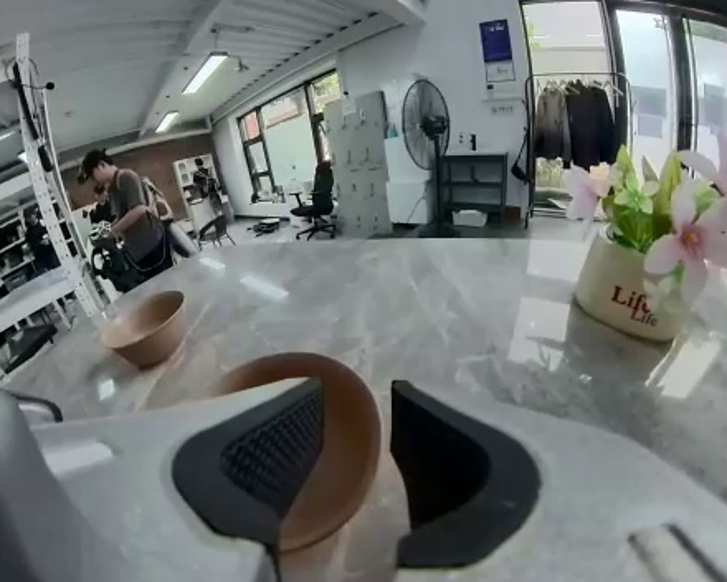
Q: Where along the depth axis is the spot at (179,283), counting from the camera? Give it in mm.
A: 444 mm
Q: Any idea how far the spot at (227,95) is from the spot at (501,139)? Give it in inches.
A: 200.1 in
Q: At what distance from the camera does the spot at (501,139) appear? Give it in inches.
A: 87.1 in
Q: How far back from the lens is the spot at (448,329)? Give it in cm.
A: 24.4 cm
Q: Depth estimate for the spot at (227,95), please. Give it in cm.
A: 372.7 cm
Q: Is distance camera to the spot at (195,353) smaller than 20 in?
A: yes
